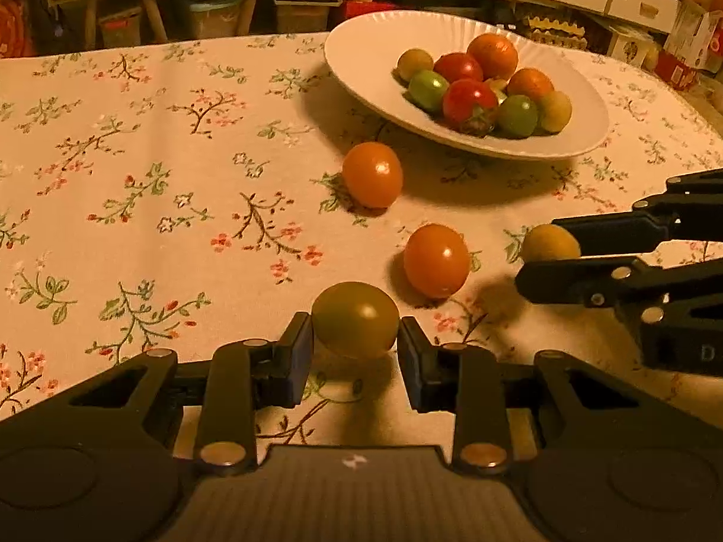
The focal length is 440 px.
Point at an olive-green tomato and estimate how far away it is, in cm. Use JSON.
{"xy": [356, 319], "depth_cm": 14.4}
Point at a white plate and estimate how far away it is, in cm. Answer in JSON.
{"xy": [368, 73], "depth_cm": 29.5}
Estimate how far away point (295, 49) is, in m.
0.358
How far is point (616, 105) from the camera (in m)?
0.380
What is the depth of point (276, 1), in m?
1.066
